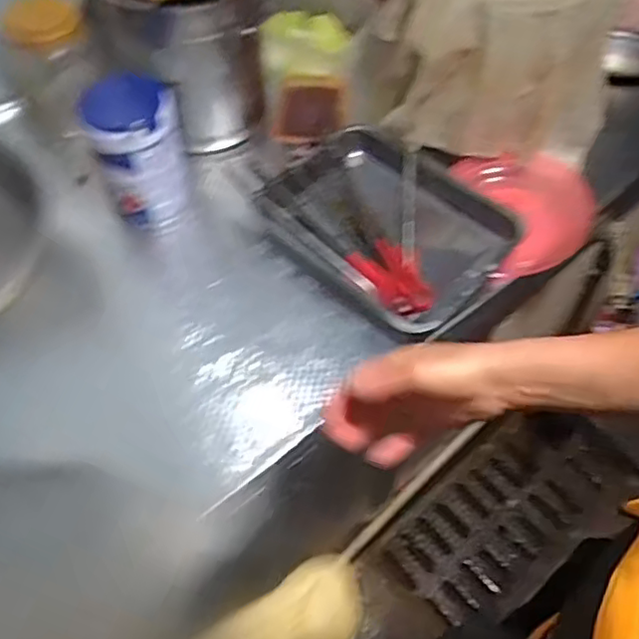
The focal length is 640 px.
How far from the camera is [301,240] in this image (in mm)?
903

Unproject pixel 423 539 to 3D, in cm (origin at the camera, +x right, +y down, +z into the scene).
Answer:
(23.0, 48.7, 140.8)

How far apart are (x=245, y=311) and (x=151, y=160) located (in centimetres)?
25.0

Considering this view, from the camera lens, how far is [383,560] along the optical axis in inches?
54.30

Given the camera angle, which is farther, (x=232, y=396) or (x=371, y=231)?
(x=371, y=231)

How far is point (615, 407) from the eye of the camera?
44.7 centimetres

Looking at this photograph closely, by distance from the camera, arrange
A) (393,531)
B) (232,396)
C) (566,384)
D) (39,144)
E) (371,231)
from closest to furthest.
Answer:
1. (566,384)
2. (232,396)
3. (371,231)
4. (39,144)
5. (393,531)

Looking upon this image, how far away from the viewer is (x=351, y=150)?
100.4 centimetres

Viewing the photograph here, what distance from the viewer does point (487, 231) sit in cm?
92.1

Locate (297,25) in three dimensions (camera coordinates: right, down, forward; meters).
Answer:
(-0.041, -0.544, 1.180)

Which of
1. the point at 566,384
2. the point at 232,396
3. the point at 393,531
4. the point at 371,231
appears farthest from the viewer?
the point at 393,531

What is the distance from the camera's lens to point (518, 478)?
1.45 m

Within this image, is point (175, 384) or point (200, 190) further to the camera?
point (200, 190)

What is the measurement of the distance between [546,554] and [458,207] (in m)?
0.85

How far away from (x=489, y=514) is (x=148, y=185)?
1.03 m

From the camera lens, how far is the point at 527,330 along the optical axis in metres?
1.22

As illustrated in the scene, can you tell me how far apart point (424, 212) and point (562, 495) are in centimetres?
83.7

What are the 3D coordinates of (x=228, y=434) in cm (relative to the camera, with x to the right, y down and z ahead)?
(-11.2, 14.2, 78.7)

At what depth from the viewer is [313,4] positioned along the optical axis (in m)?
1.14

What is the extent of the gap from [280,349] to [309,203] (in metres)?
0.23

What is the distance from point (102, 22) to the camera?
2.919ft

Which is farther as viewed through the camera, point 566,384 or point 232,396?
point 232,396

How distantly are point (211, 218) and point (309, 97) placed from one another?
10.63 inches
